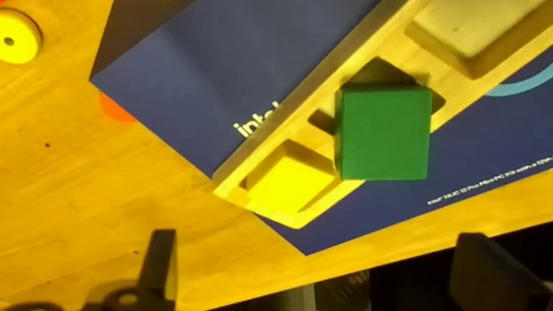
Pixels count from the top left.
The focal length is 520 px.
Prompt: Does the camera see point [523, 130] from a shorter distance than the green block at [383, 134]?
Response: no

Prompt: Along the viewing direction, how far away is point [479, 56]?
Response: 0.200 m

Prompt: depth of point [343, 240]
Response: 0.304 m

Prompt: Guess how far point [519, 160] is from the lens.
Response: 0.257 m

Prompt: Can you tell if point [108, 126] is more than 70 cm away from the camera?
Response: no

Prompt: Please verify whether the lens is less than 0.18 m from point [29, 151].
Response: no

